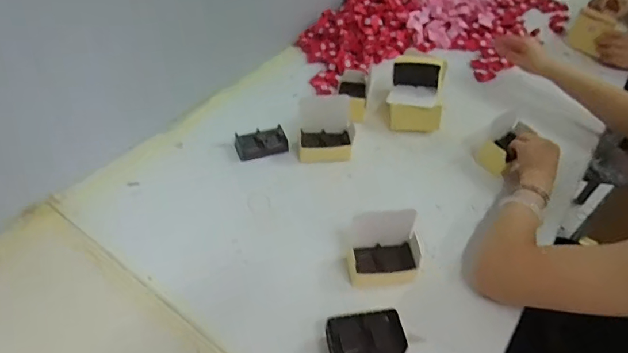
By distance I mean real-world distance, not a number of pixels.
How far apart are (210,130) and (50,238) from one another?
0.336 metres

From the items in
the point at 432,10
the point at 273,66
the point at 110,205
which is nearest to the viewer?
the point at 110,205

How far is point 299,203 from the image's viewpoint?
76.2 centimetres

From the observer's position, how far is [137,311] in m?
0.606

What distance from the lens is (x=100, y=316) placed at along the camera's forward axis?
1.934ft

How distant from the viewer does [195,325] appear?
60.7 centimetres

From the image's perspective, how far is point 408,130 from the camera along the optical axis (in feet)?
2.960

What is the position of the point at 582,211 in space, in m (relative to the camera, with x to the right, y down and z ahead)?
(1.009, 0.133, 1.701)

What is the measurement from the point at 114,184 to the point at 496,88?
836mm

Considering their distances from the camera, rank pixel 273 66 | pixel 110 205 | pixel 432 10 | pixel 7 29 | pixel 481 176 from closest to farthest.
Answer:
pixel 7 29 → pixel 110 205 → pixel 481 176 → pixel 273 66 → pixel 432 10

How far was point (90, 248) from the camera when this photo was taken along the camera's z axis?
667mm

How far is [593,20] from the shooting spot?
1.103m

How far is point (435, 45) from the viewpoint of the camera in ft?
3.665

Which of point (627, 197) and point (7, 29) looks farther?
point (627, 197)

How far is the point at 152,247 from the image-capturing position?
2.263 ft

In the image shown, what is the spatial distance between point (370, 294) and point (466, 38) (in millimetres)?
770

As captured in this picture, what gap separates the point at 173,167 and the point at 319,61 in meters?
0.425

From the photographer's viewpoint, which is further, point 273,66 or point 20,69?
point 273,66

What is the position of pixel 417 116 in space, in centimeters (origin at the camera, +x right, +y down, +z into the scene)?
(20.3, -11.7, 88.7)

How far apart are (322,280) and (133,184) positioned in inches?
14.42

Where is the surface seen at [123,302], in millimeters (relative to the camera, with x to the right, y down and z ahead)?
(-258, 171, 612)

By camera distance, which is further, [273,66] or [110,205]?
[273,66]

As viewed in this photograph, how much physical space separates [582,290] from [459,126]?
1.311 feet
